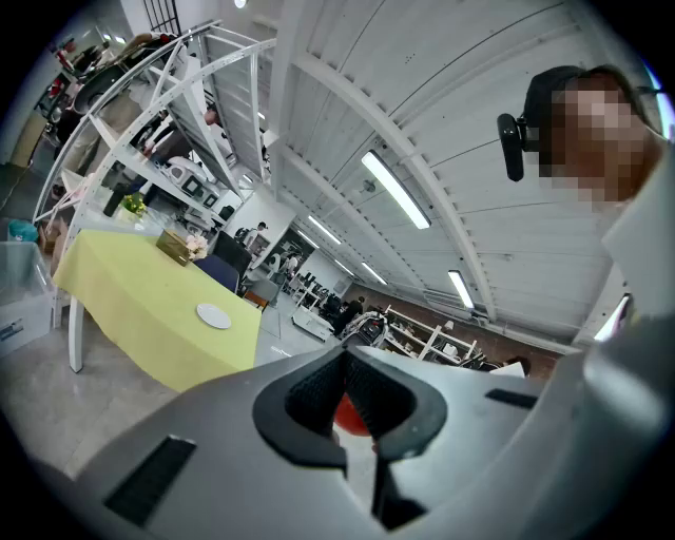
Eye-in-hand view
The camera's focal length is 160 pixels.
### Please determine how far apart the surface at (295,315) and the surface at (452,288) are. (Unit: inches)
About 149.2 in.

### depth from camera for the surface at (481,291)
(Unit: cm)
About 231.7 cm.

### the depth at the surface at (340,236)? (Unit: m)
About 4.610 m.

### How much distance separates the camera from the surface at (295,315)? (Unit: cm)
About 364.4 cm.

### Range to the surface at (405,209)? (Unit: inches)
About 73.3 in.

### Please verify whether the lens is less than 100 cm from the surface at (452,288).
Nope.

